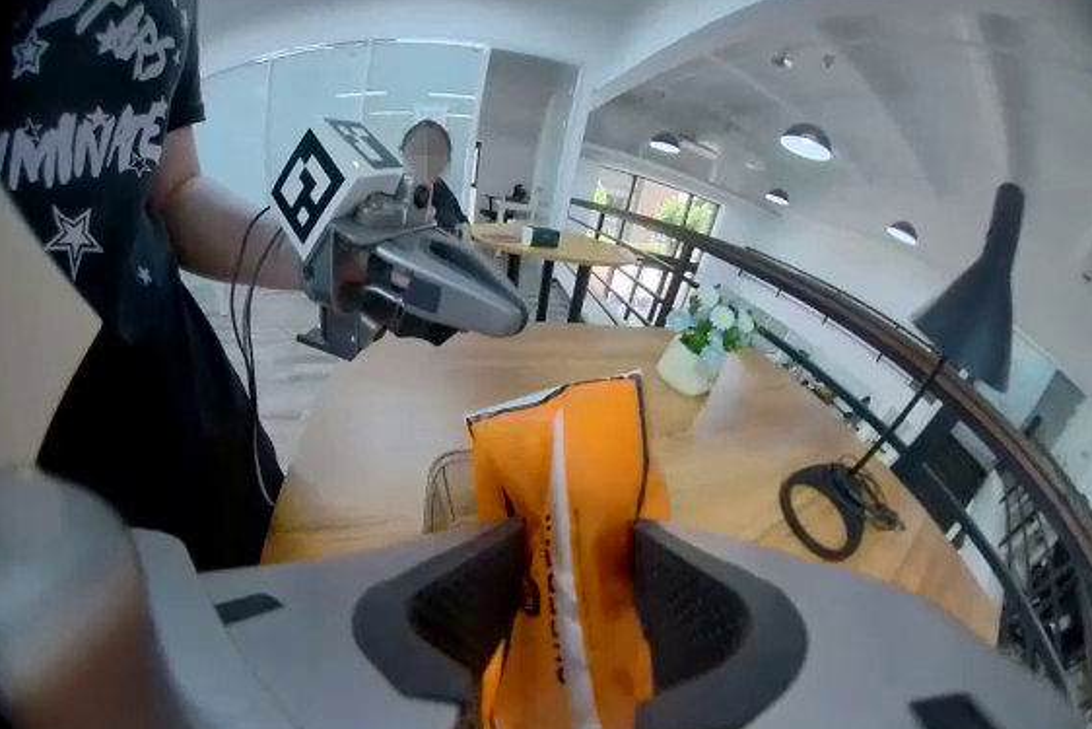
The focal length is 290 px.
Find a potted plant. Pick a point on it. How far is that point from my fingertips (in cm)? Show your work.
Where the fingertips would meet: pixel (557, 514), depth ≈ 10.7 cm
Potted plant: pixel (712, 331), depth ≈ 41.7 cm
Forward = object depth - fingertip depth = 41.7 - 10.7 = 31.0 cm
Right of the fingertips ≈ 21.2 cm
Down from the fingertips ≈ -12.1 cm
Straight-line distance = √(forward² + right² + down²) = √(31.0² + 21.2² + (-12.1)²) = 39.5 cm
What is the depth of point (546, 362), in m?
0.510
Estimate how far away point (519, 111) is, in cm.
407.1
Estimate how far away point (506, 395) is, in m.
0.419
